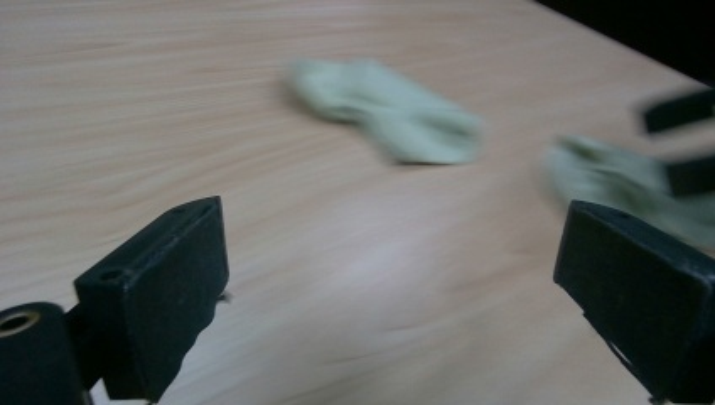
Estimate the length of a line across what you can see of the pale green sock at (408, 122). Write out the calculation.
Real span ≈ 14.2 cm
Opposite edges: (297, 62), (472, 157)
Span in pixels = √((472 − 297)² + (157 − 62)²) = 199 px
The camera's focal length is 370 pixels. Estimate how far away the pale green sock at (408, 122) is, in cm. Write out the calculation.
Distance from the camera = focal length × real span / span in pixels = 370 × 14.2 / 199 = 26.4 cm
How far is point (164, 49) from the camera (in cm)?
28.2
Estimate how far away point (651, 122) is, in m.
0.23
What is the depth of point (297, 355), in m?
0.14
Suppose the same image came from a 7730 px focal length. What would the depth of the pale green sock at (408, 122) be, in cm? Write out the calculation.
Distance from the camera = focal length × real span / span in pixels = 7730 × 14.2 / 199 = 551.6 cm
